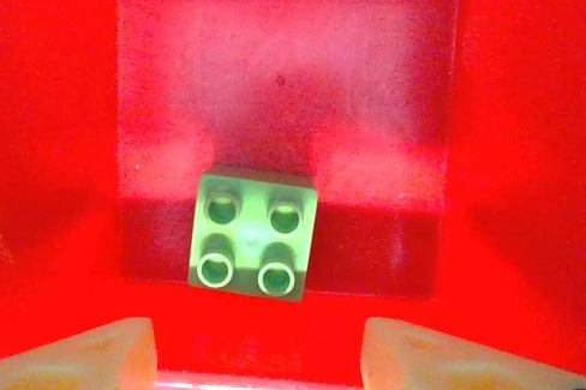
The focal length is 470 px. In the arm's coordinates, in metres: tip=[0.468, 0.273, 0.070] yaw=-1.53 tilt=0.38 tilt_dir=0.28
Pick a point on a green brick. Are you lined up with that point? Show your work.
Green brick: pixel (253, 215)
Going straight down, the gripper lands at: (268, 291)
Offset right in the picture ≈ -0.003 m
Offset up in the picture ≈ 0.019 m
Picture right, in the arm's axes = (cos(yaw), sin(yaw)) = (cos(-1.53), sin(-1.53)) = (0.041, -0.999)
Picture up, in the arm's axes = (-sin(yaw), cos(yaw)) = (0.999, 0.041)
Move = offset right * picture right + offset up * picture up = -0.003 * (0.041, -0.999) + 0.019 * (0.999, 0.041) = (0.019, 0.004) m
New position = tip + move = (0.468, 0.273) + (0.019, 0.004) = (0.487, 0.277) m
Distance to move = sqrt(0.019^2 + 0.004^2) = 0.019 m
Lined up (within 0.02 m)? 0.019 < 0.02, so yes
